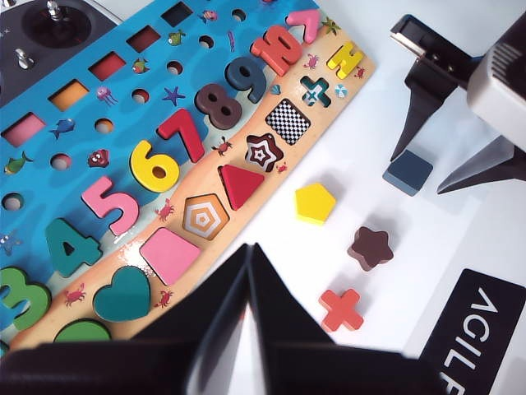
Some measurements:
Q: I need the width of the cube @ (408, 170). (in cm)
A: 3.2cm
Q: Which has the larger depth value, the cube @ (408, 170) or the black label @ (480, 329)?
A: the cube
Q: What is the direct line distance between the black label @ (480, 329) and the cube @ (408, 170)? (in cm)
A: 14.0cm
